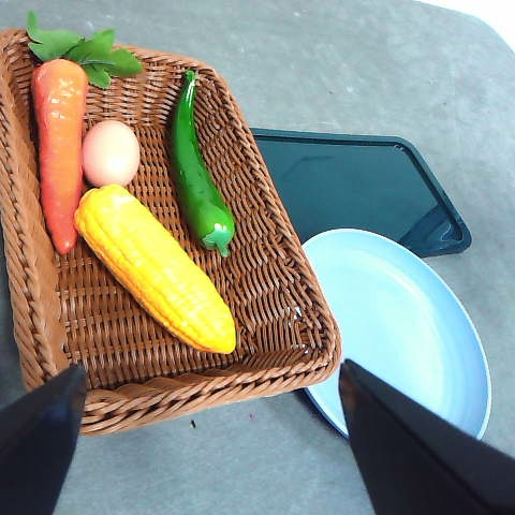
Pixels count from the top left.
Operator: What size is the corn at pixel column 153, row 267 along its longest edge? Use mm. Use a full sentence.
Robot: At full length, the corn at pixel column 153, row 267 measures close to 140 millimeters.
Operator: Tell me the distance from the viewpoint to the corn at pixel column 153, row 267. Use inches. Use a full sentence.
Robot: The corn at pixel column 153, row 267 is at a depth of 12.0 inches.
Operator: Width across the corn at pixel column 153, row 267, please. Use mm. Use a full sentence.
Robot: In reality, the corn at pixel column 153, row 267 is 44 millimeters wide.
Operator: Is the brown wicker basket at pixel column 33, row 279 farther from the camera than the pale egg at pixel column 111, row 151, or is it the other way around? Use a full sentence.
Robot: Out of the brown wicker basket at pixel column 33, row 279 and the pale egg at pixel column 111, row 151, the one further from the camera is the pale egg.
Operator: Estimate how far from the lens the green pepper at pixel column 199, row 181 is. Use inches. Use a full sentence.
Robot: The estimated depth of the green pepper at pixel column 199, row 181 from the camera is 15.2 inches.
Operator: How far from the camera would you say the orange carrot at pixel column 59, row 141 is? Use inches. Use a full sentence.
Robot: The orange carrot at pixel column 59, row 141 is at a depth of 13.3 inches.
